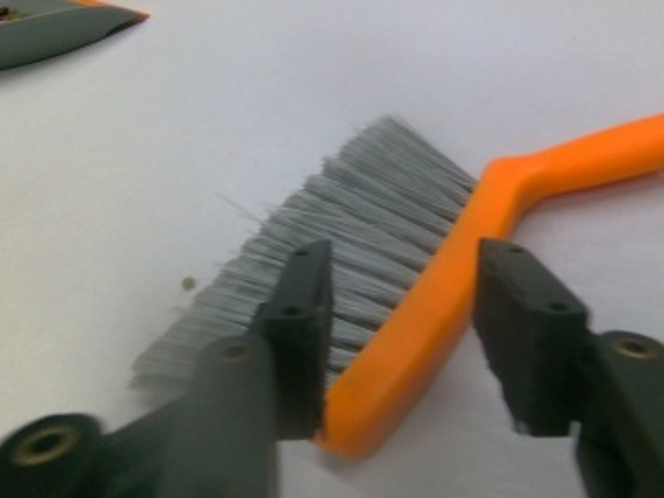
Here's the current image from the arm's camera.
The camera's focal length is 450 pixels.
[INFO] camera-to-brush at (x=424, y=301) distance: 12.1 centimetres
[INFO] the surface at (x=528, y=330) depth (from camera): 7.0 centimetres
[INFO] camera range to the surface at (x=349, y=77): 24.9 centimetres
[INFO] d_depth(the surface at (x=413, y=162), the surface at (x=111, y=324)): 2.8 centimetres
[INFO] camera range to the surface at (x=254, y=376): 6.3 centimetres
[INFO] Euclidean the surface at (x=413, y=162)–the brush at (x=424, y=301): 8.7 centimetres
